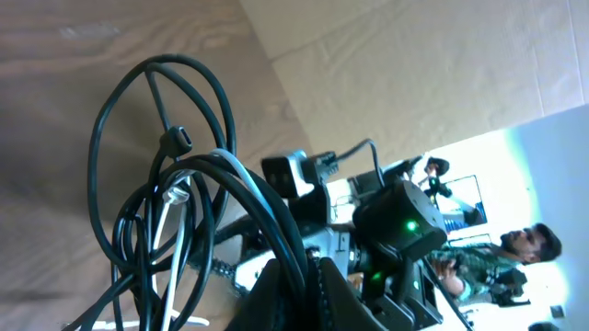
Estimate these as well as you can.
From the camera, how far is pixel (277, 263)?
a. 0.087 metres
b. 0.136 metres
a
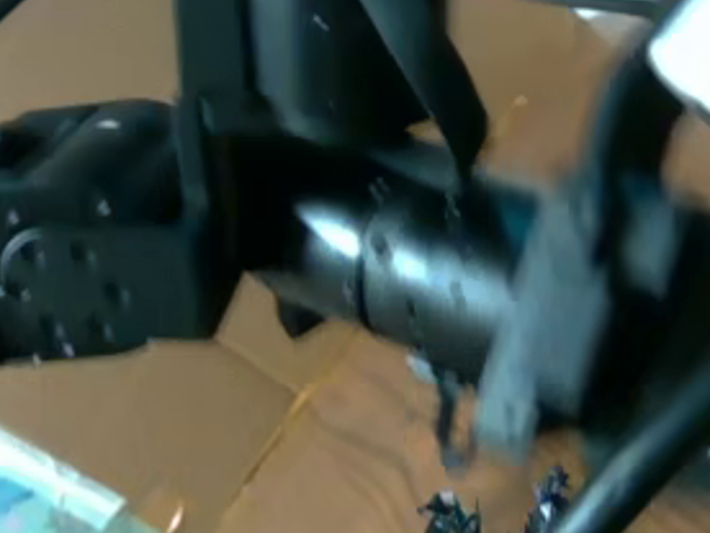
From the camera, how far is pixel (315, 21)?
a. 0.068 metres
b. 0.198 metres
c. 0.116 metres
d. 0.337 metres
b
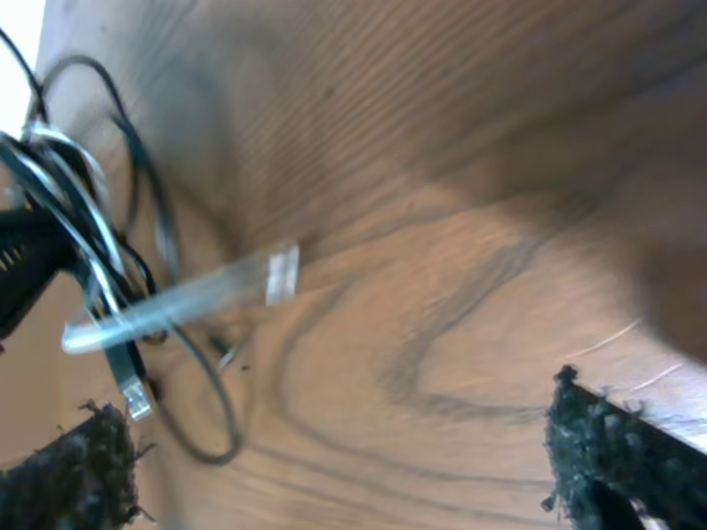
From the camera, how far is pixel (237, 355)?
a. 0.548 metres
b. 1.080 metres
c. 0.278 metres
c
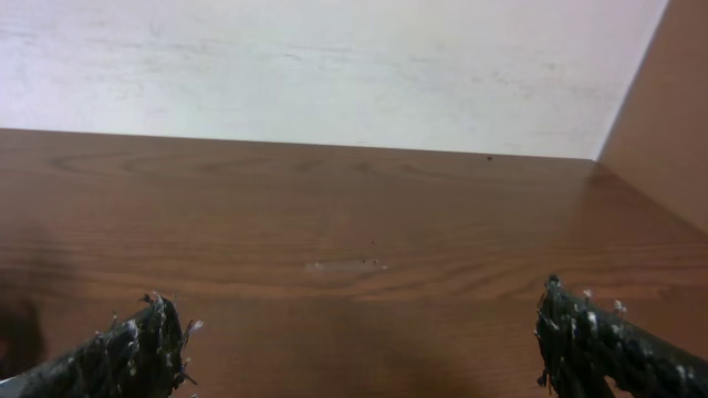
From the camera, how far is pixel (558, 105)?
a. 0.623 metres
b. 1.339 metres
a
